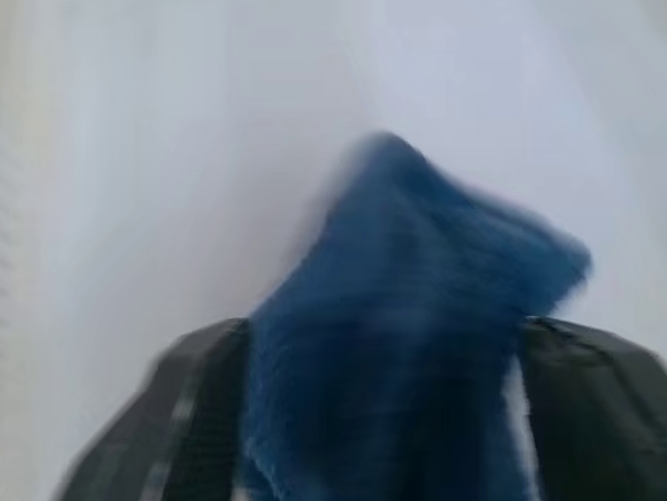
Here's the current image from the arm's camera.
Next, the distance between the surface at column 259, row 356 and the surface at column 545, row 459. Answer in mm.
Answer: roughly 53 millimetres
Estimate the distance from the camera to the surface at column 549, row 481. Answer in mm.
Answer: roughly 84 millimetres
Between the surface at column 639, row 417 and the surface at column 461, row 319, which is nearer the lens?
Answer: the surface at column 639, row 417
